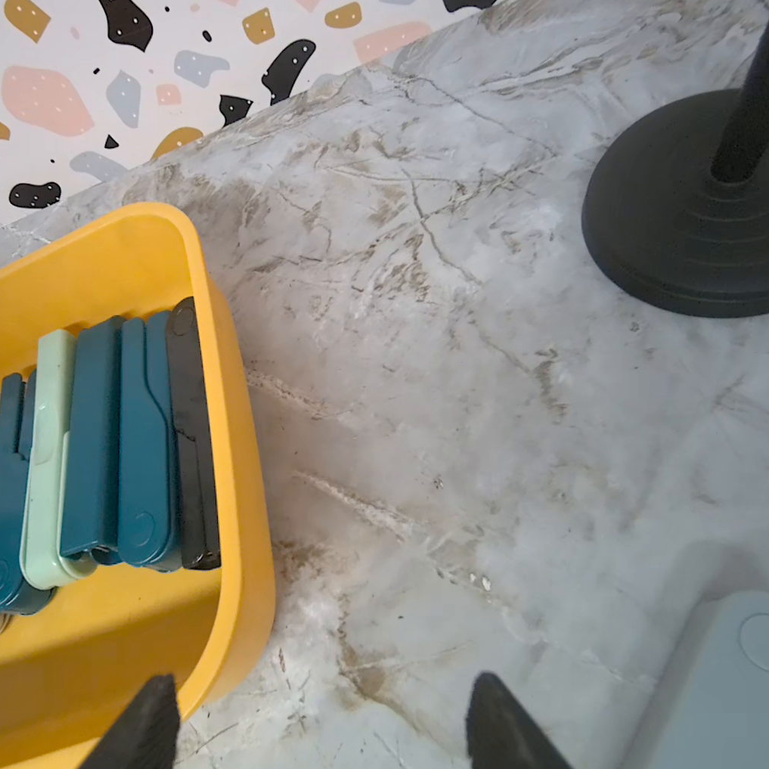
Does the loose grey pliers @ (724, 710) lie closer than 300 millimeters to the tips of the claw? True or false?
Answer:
True.
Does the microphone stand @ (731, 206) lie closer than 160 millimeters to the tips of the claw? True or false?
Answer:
False.
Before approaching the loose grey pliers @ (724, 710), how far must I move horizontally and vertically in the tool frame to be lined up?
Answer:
125 millimeters right, then 61 millimeters down.
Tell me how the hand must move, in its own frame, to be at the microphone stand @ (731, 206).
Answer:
178 millimeters right, then 64 millimeters up, then 177 millimeters forward.
